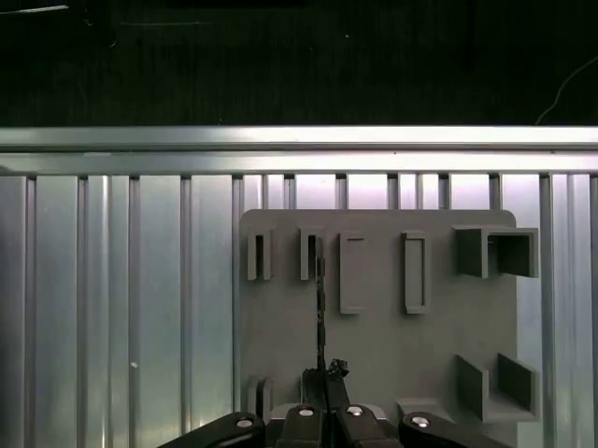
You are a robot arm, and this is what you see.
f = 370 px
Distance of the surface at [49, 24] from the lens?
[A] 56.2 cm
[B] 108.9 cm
[B]

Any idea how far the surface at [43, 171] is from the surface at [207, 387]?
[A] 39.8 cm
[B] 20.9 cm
[B]

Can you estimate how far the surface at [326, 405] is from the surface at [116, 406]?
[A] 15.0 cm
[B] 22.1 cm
[B]

